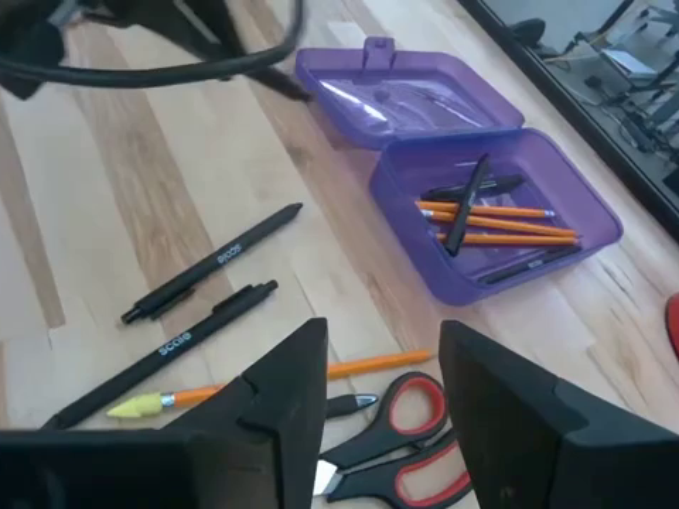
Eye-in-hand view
Question: Tell me the distance from the camera to the spot at pixel <534, 120>. I need it in millimetres.
Answer: 549 mm.

Question: Estimate how far from the lens the spot at pixel <408, 419> is. I need it in millimetres.
Answer: Looks like 273 mm.

Question: Give the depth of the spot at pixel <494, 197> relative to the camera. I need it in millimetres.
Answer: I'd estimate 430 mm.

